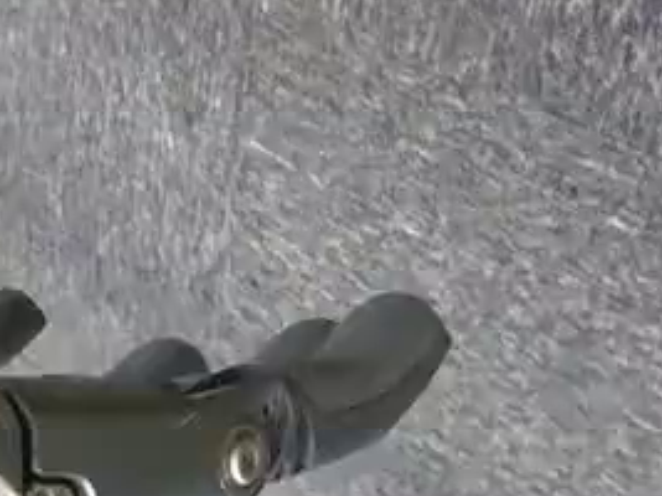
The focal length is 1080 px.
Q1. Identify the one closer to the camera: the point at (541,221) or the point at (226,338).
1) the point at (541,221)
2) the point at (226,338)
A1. 1

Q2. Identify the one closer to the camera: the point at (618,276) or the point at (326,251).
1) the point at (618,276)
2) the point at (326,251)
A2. 1

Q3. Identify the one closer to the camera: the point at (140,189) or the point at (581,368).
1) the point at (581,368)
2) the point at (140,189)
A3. 1

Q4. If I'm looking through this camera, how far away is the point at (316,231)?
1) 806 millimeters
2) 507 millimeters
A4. 1

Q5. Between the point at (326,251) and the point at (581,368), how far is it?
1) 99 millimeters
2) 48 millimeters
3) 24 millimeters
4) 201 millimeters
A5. 4

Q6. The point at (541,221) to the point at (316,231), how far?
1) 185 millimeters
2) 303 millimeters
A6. 1

